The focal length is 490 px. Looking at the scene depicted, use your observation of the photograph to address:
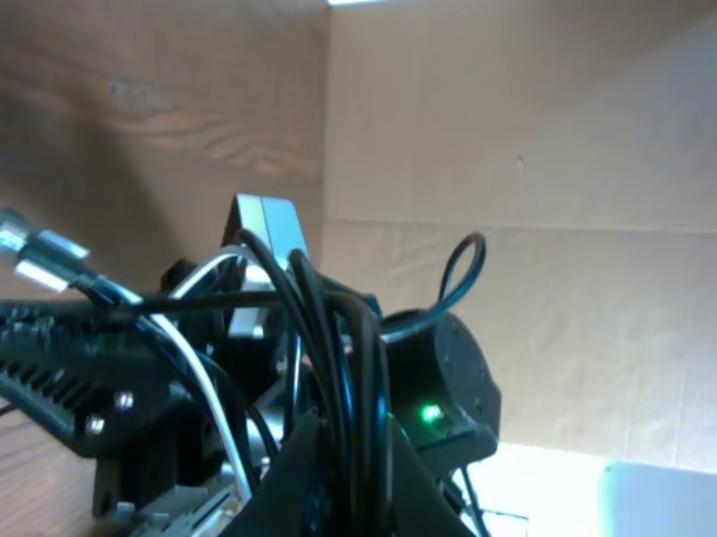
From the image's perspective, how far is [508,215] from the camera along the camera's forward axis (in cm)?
87.5

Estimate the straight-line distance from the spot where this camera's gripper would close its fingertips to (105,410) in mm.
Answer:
127

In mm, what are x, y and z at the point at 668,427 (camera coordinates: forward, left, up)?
(839, -535, -275)

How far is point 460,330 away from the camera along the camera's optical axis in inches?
9.66

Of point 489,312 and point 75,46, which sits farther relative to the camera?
point 489,312

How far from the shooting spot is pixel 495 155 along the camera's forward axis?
874 mm

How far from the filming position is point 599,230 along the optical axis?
2.749 ft

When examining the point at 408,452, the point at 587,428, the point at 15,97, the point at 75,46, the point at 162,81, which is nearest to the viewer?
the point at 408,452

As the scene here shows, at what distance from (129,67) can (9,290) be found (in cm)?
23.4

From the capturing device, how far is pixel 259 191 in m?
0.71

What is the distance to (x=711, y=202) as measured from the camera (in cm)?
79.1

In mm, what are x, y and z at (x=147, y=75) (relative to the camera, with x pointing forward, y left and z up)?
(479, 211, 194)

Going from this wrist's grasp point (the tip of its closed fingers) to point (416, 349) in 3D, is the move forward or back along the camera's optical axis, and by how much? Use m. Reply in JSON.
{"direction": "forward", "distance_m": 0.119}

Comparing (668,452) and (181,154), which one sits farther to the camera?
(668,452)

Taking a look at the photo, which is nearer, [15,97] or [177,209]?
[15,97]

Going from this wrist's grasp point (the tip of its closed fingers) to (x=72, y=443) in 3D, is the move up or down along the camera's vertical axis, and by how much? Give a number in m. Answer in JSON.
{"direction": "down", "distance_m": 0.034}

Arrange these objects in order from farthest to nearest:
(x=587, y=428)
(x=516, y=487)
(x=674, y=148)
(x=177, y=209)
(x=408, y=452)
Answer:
(x=516, y=487), (x=587, y=428), (x=674, y=148), (x=177, y=209), (x=408, y=452)

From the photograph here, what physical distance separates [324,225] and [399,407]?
0.77m

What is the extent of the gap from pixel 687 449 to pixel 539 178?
532mm

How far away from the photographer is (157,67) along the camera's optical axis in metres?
0.49

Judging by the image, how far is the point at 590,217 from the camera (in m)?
0.84

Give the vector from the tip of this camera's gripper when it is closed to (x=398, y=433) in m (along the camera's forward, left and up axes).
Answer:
(-0.012, -0.009, 0.006)

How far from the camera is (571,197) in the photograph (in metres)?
0.85

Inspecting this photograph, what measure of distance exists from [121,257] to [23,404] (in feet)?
1.01

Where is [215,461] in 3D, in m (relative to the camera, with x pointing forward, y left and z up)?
(0.179, 0.053, -0.072)

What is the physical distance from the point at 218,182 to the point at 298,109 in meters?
0.27

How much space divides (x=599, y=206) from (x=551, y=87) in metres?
0.22
